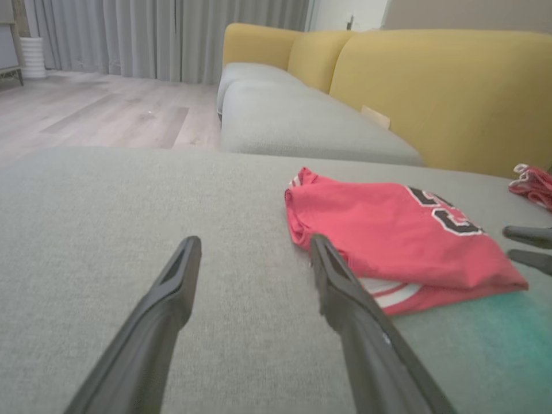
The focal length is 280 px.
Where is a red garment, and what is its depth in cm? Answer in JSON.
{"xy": [426, 260], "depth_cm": 25.1}
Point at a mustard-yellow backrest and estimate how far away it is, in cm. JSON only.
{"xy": [482, 92], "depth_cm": 67.5}
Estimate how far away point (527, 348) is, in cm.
22.6
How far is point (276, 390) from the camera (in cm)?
18.3
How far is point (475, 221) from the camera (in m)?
0.37
